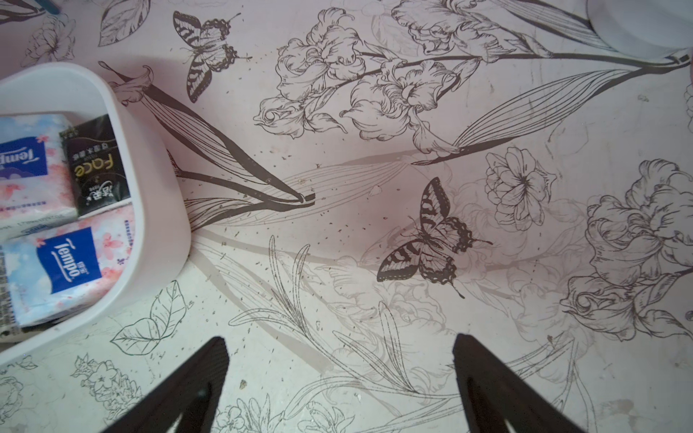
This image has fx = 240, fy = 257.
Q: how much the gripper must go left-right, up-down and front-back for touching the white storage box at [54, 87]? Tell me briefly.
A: About 20.1 cm left, 8.5 cm up and 12.2 cm forward.
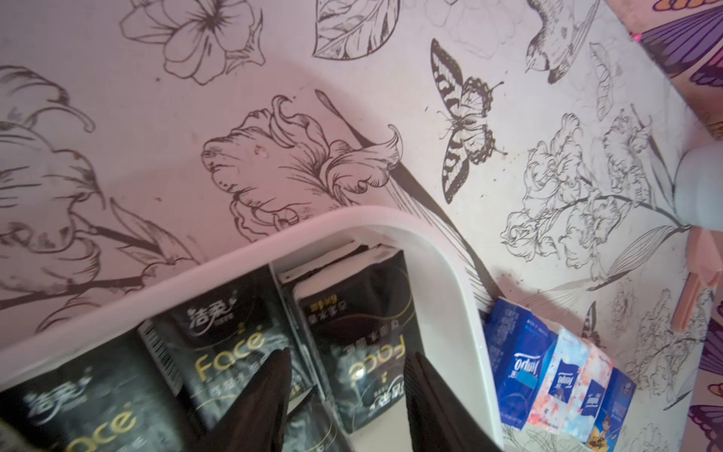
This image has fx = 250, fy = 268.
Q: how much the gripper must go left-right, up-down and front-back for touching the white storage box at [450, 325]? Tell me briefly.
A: About 4.4 cm right, 0.0 cm up and 1.7 cm forward.
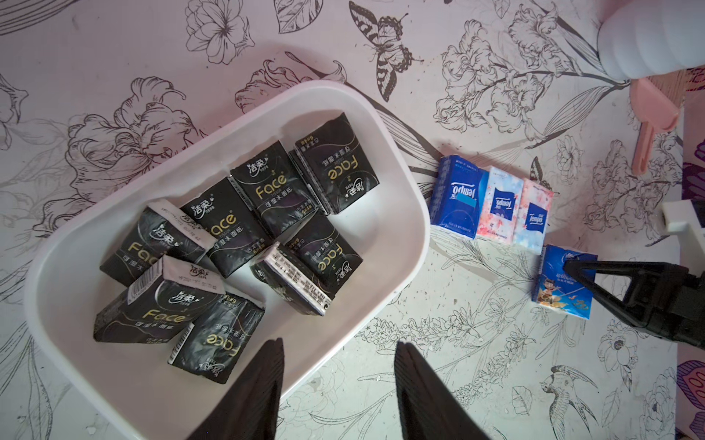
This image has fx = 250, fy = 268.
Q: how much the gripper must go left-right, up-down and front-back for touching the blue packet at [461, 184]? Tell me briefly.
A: About 12.3 cm right, 0.1 cm up and 17.6 cm forward.
